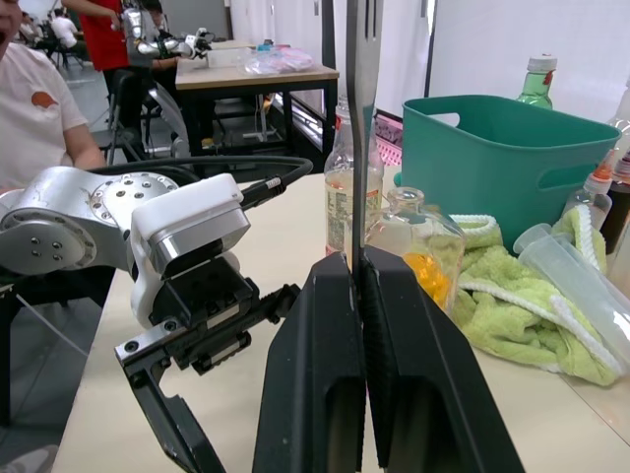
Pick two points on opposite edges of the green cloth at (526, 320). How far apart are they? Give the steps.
Physical span ≈ 8.3 cm
Opposite edges: (492, 354), (557, 291)
Span in the image = √((557 - 492)² + (354 - 291)²) = 91 px
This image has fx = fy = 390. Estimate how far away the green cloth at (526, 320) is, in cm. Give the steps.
Depth = focal length · physical span / span in the image = 390 · 8.3 / 91 = 35.6 cm
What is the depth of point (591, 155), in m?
0.40
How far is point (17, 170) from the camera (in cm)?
92.6
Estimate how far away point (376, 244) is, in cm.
31.5
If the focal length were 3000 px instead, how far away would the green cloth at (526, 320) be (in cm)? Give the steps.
Depth = focal length · physical span / span in the image = 3000 · 8.3 / 91 = 273.6 cm
